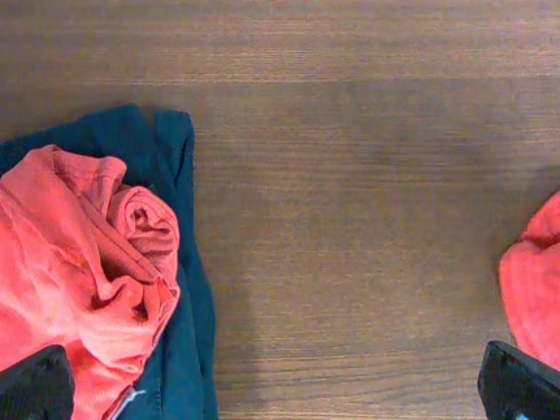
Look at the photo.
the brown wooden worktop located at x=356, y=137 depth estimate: 37 cm
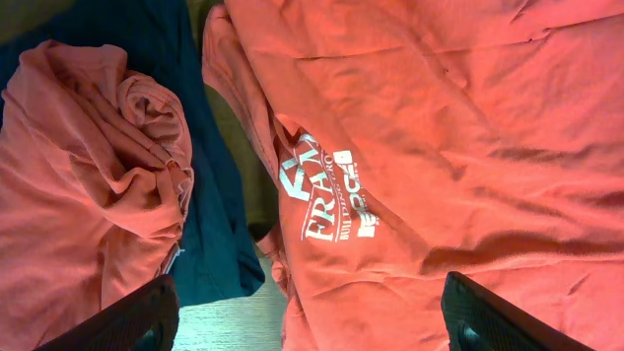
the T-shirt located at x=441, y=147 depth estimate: 28 cm
